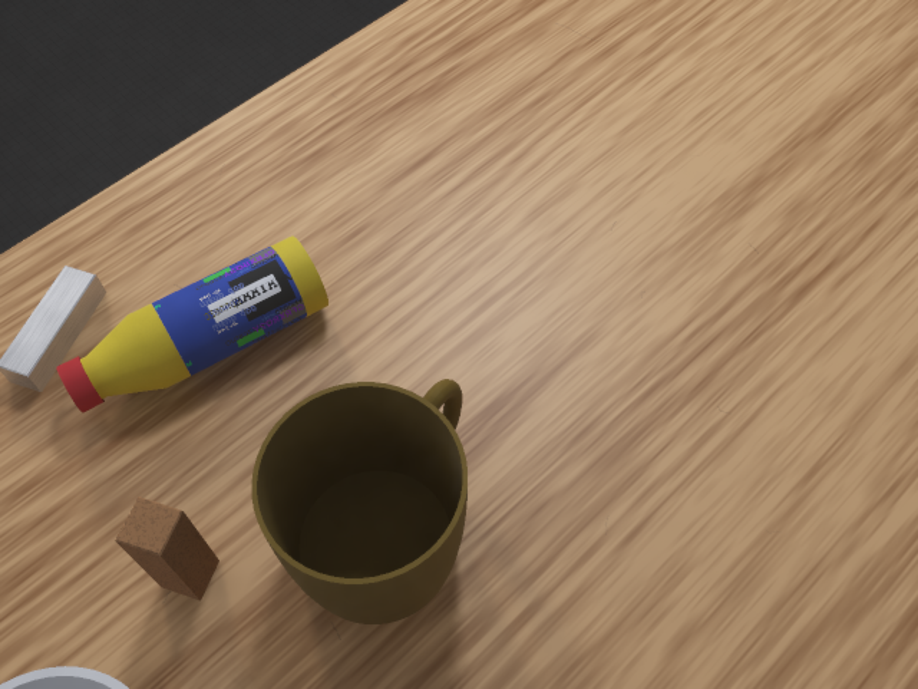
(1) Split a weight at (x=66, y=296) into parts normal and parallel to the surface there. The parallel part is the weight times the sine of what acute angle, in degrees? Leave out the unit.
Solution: 0
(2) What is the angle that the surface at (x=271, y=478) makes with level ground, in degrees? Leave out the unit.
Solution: 89
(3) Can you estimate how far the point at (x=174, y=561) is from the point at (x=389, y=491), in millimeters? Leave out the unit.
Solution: 123
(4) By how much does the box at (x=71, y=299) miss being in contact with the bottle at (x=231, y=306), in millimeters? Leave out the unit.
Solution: 18
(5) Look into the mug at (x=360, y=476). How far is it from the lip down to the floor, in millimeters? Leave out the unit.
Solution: 90
